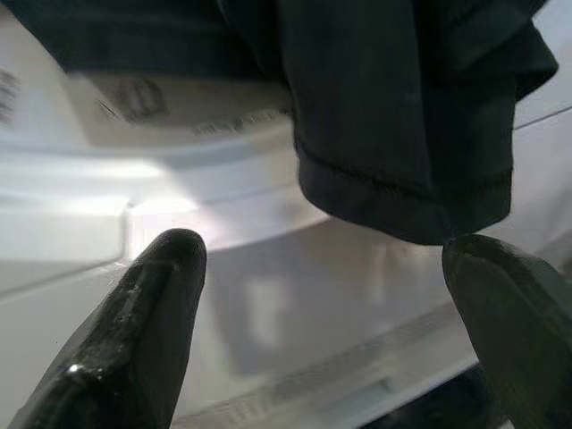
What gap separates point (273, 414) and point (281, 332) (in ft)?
0.205

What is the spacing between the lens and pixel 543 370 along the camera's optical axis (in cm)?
6.8

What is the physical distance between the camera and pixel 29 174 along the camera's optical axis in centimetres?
14.7

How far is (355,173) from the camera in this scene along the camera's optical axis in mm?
121

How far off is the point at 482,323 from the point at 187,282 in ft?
0.223

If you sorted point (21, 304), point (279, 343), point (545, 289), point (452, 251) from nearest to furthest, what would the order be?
point (545, 289)
point (452, 251)
point (21, 304)
point (279, 343)

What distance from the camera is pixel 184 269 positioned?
0.080 meters

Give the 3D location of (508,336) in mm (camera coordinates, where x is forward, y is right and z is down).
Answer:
(76, 46, 26)

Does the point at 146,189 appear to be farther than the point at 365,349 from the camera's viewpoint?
No

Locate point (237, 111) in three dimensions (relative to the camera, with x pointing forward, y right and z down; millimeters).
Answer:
(175, -25, -49)

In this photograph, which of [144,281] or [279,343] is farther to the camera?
[279,343]

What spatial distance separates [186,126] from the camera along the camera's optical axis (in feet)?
0.552

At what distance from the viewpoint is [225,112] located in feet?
0.569

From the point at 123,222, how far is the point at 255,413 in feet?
0.458

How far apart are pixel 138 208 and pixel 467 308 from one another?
138 millimetres

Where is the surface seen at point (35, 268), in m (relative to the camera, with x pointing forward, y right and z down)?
(0.145, -0.101, 0.022)

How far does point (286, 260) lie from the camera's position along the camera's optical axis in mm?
184

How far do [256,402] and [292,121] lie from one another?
0.163 m

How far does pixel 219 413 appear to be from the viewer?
0.207 metres

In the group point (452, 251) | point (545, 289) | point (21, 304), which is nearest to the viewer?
point (545, 289)

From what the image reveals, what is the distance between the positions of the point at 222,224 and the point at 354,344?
0.122 m

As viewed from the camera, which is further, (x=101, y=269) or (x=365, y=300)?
(x=365, y=300)

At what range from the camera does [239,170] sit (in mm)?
178
